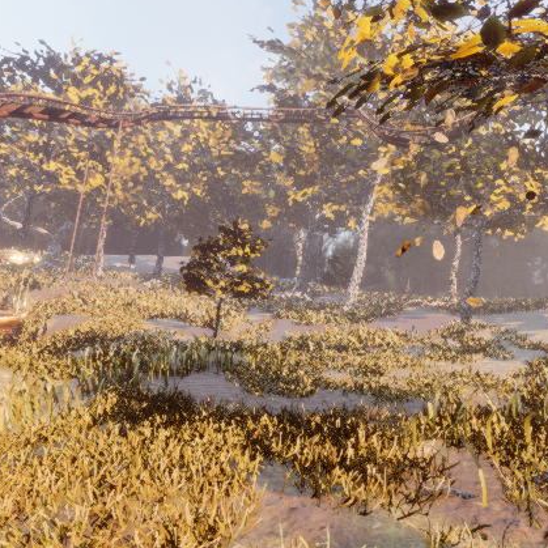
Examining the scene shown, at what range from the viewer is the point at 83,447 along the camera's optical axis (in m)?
8.60

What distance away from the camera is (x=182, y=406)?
10.9 metres

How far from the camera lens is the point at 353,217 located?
71.2m

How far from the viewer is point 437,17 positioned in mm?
4319

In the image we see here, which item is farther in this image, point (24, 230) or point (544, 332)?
point (24, 230)

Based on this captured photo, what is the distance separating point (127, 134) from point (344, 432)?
78.0m

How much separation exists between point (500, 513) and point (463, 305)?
26502mm

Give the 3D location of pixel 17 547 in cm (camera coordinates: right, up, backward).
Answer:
(-342, -361, -607)

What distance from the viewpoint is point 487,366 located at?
1594 centimetres

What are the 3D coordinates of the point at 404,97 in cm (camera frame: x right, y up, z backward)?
(269, 363, -818)

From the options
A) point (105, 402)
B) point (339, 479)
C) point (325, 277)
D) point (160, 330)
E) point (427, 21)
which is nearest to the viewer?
point (427, 21)

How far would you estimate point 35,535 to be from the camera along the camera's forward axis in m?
6.31

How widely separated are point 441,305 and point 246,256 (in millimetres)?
27265

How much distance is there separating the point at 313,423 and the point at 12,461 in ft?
19.5

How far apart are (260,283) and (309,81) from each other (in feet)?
106

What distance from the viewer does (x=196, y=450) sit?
8.33m

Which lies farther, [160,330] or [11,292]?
[11,292]

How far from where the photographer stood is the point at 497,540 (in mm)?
5399

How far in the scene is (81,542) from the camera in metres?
5.76

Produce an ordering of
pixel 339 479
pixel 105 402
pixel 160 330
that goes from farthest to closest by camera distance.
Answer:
pixel 160 330, pixel 105 402, pixel 339 479

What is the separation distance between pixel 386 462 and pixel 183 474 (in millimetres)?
3338

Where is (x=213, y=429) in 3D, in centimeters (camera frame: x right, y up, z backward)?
(-124, -319, -914)
